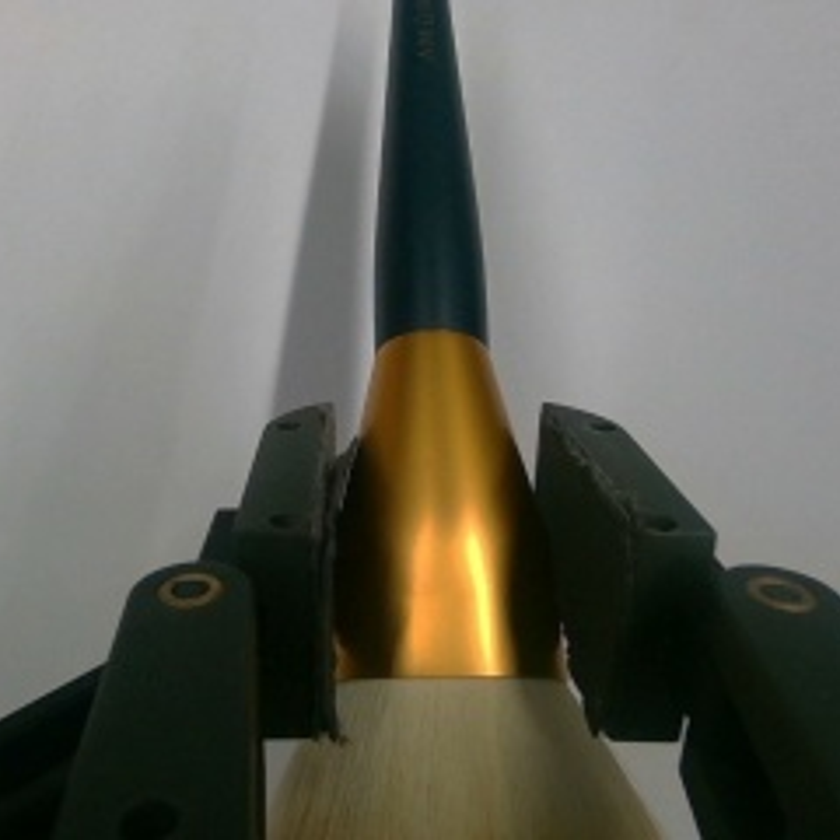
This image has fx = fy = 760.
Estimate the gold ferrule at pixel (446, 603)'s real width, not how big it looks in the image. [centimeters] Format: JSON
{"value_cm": 2.1}
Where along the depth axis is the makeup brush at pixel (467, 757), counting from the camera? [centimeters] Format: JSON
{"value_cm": 6.3}
